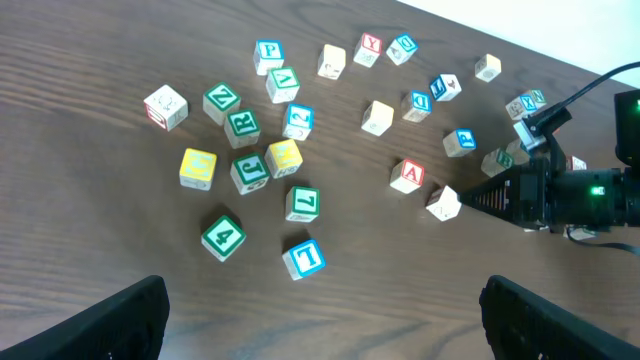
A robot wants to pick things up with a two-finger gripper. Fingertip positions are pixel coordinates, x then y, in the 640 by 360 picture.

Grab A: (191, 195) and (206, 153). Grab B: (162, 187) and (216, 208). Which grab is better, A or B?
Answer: A

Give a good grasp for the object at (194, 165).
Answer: [[173, 168], [223, 178]]

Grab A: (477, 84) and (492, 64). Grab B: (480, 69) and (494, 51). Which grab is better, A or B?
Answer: A

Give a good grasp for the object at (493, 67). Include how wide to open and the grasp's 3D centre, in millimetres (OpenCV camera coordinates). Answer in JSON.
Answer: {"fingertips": [[476, 59], [495, 80]], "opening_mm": 50, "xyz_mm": [293, -199, 578]}

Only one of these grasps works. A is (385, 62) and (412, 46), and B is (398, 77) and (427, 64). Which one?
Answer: A

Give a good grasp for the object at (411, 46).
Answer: [[380, 40], [416, 66]]

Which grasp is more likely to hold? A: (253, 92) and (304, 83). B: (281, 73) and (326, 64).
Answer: A

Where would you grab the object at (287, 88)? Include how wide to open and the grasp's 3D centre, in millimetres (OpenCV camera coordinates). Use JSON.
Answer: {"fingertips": [[249, 84], [309, 95]], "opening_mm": 77, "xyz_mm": [-54, -116, 415]}

